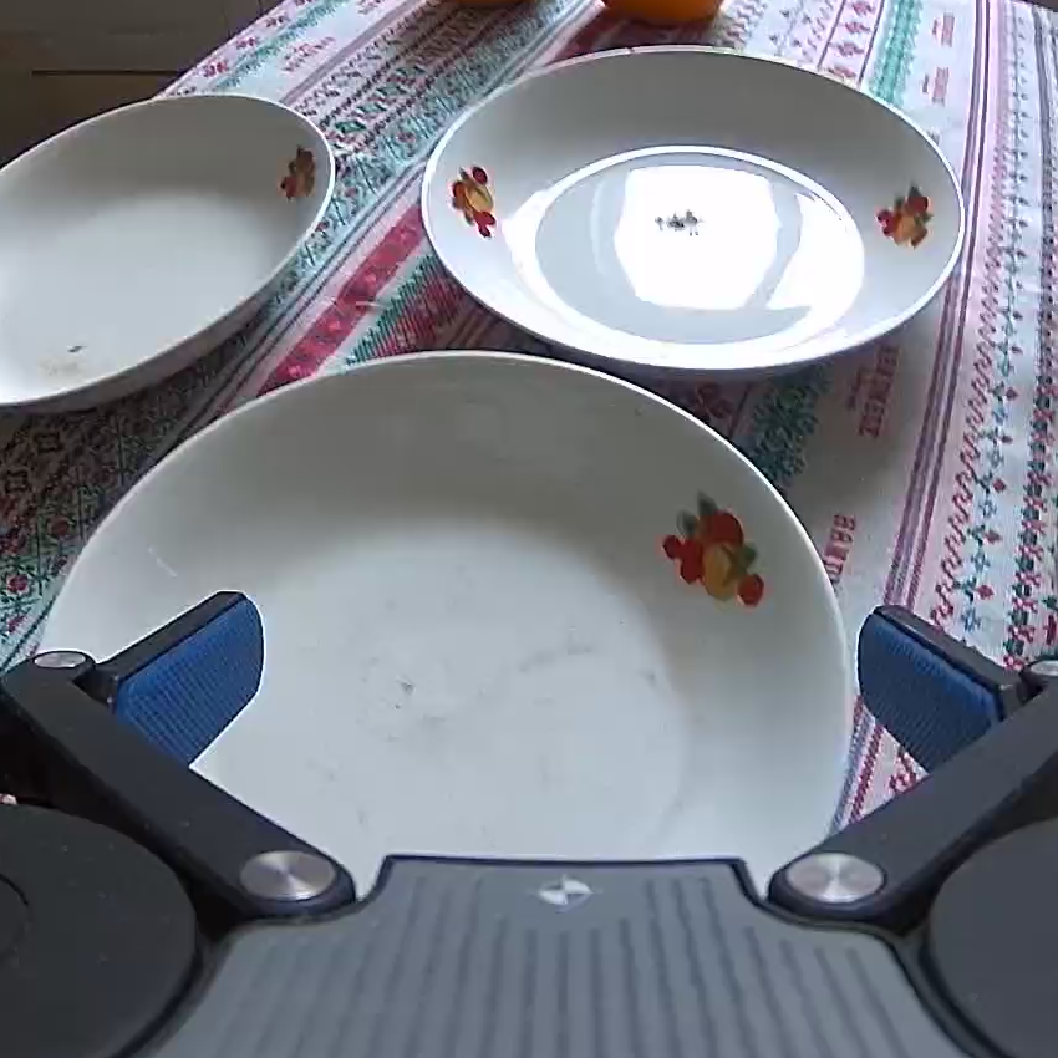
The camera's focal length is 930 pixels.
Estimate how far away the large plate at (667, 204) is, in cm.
30.6
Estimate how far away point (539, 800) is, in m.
0.189
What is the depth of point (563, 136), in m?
0.351
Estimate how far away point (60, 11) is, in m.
1.450
